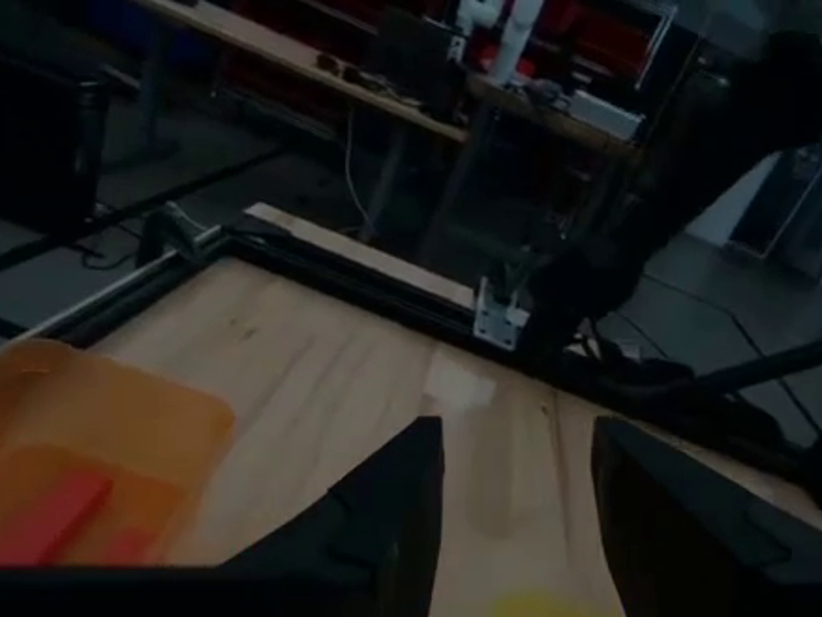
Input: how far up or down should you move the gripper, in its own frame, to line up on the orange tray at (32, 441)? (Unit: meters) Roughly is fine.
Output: Down 0.12 m.
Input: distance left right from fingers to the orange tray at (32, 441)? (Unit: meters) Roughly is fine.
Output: Left 0.27 m.
